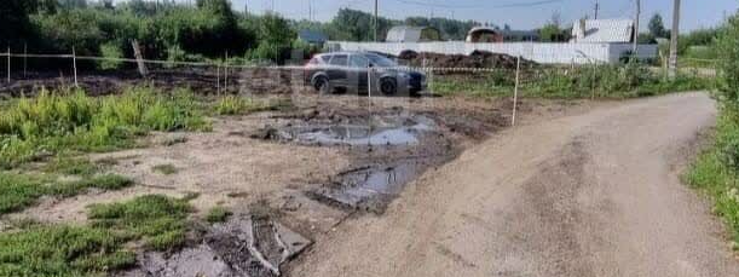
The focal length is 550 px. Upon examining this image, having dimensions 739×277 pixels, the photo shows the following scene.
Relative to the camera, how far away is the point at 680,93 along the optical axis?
20.4 metres

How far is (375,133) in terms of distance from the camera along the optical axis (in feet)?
36.6

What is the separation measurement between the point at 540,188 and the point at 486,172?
3.29ft

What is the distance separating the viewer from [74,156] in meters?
8.06

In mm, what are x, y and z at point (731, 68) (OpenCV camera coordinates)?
(5794, -1133, 9145)

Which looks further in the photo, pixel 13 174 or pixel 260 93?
pixel 260 93

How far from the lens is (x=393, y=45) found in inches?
1893

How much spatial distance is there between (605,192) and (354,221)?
3.26 m

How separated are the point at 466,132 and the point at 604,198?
4.86 meters

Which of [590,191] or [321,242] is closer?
[321,242]

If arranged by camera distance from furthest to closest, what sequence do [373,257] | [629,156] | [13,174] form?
[629,156] → [13,174] → [373,257]

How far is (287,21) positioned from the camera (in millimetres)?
43075

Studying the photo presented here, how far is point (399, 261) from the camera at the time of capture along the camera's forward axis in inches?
181

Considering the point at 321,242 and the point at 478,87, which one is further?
the point at 478,87

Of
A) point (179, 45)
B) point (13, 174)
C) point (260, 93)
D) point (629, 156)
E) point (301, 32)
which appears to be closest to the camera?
point (13, 174)

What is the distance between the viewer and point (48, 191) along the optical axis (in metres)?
6.08

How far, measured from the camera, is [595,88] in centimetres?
1973

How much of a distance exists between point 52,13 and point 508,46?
28.7 m

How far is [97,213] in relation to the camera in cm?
537

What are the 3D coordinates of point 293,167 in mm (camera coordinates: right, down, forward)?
(-1124, 421, 7911)

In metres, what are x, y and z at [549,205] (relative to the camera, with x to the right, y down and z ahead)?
(2.02, 0.75, 6.32)

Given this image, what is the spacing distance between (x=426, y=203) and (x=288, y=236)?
183 centimetres

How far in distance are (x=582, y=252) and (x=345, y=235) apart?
2119 millimetres
